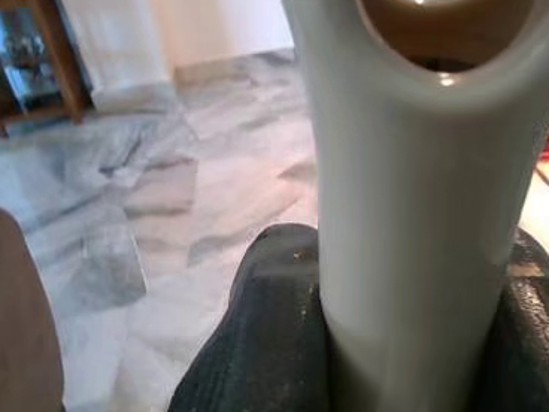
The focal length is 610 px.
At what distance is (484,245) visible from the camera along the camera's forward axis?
5.9 cm

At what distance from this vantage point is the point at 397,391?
7.0 centimetres

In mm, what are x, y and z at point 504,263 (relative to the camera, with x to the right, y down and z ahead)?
(25, 6, 63)

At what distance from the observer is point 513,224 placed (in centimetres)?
6.1

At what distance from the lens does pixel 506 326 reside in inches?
2.60

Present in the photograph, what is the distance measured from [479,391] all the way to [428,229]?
0.03m

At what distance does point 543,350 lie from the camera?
0.06 meters

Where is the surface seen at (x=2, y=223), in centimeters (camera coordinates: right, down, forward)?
(-38.2, 2.5, 91.5)

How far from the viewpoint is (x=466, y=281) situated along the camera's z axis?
0.06m

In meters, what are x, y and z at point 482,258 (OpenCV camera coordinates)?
(0.021, 0.005, 0.060)

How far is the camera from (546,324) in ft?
0.21

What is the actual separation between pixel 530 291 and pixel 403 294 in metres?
0.02

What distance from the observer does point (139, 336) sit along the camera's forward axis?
1.24 meters

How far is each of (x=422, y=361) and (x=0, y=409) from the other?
0.88 metres

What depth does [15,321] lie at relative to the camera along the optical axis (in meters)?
0.89
